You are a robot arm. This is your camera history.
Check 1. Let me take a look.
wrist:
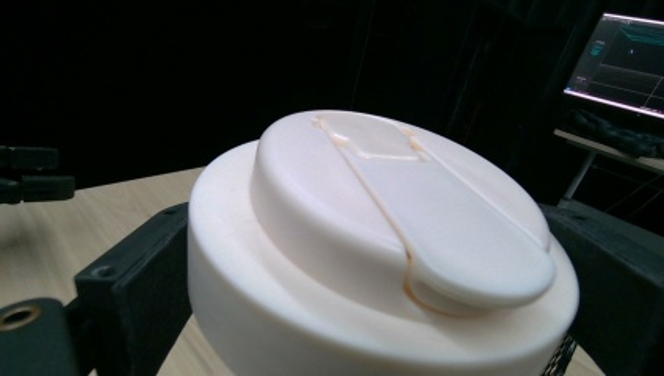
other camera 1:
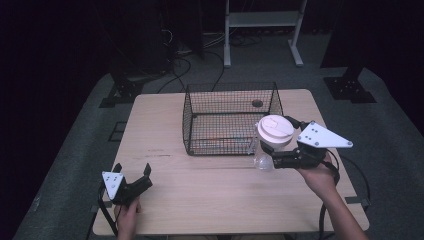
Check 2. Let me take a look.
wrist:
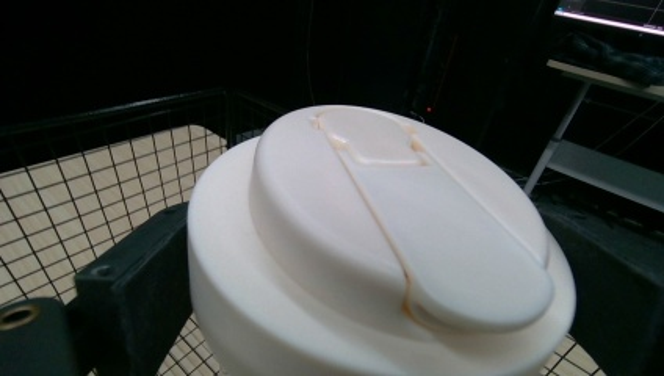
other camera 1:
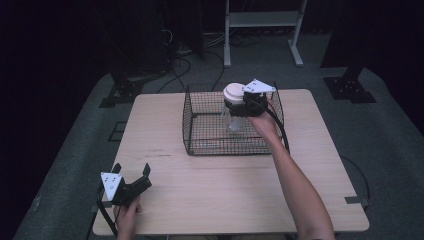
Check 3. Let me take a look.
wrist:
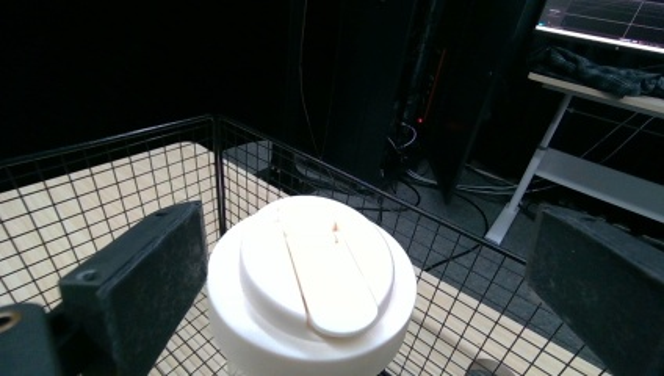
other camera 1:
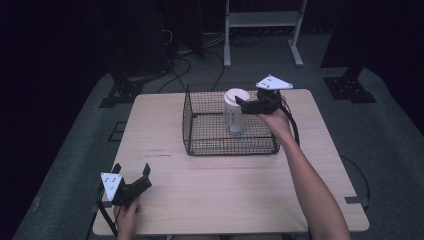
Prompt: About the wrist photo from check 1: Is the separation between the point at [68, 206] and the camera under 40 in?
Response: yes

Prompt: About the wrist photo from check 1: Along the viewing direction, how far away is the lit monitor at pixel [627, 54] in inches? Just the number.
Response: 56.7

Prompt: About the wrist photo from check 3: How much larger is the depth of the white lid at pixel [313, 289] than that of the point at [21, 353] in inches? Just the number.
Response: 2.8

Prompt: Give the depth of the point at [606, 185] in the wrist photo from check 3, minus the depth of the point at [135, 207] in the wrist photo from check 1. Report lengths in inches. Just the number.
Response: 40.2

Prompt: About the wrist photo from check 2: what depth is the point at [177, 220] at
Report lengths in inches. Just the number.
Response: 3.0

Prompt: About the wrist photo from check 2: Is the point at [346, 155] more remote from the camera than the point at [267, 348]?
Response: yes

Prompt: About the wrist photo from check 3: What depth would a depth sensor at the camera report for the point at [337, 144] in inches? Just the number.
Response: 68.0

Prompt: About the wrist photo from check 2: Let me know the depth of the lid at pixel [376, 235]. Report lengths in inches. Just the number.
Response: 2.3

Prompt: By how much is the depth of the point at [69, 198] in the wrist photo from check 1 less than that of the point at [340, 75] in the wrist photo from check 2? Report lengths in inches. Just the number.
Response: 47.2

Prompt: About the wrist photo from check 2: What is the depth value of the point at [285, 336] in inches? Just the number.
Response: 2.0

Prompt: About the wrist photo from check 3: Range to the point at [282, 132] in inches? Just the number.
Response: 61.1

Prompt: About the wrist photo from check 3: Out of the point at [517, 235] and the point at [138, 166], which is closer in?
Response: point at [138, 166]

